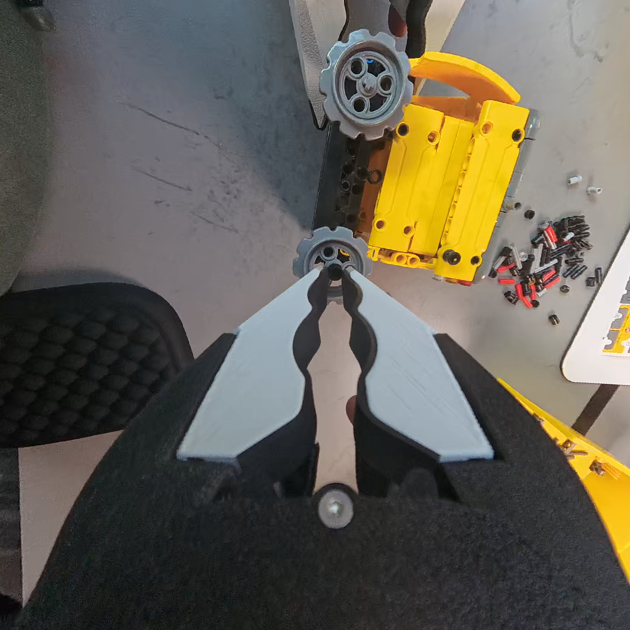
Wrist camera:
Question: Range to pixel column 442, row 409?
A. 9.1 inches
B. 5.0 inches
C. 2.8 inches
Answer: C. 2.8 inches

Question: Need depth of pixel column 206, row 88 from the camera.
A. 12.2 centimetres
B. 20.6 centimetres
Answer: B. 20.6 centimetres

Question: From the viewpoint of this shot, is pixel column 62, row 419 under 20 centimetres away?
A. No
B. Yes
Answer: A. No

